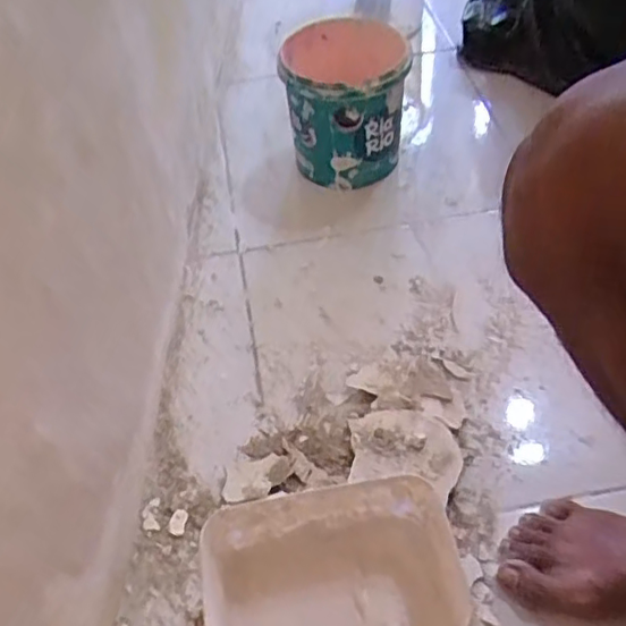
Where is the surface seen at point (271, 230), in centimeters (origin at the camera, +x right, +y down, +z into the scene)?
(-5.4, -10.6, 88.6)

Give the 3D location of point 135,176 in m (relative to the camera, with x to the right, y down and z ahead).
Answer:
(-0.172, -0.132, 0.667)

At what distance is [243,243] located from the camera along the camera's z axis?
2.899 ft

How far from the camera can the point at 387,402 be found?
2.213ft

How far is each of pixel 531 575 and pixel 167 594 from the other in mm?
313

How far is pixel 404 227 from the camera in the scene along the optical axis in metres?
0.89

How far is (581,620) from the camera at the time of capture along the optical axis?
20.96 inches

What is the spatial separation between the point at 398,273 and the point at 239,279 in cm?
19.5

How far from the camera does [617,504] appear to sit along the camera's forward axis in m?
0.61

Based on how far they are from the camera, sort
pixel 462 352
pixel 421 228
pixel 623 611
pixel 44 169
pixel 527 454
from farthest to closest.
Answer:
pixel 421 228 > pixel 462 352 > pixel 527 454 > pixel 623 611 > pixel 44 169

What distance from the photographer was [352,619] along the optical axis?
55.8 cm

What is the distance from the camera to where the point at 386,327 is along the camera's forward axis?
76.7 centimetres

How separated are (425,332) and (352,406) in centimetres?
12.9

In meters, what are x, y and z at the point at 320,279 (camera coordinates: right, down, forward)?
(0.009, -0.040, 0.823)

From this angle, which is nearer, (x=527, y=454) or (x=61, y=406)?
(x=61, y=406)

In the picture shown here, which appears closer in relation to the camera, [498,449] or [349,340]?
[498,449]

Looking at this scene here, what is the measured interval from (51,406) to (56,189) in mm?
153

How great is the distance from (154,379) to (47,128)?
0.29 m

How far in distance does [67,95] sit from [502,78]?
788 mm

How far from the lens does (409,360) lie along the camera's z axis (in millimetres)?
725

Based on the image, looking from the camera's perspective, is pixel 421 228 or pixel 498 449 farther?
pixel 421 228

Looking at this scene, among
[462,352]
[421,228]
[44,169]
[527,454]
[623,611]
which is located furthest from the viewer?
[421,228]

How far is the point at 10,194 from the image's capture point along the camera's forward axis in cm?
42.7
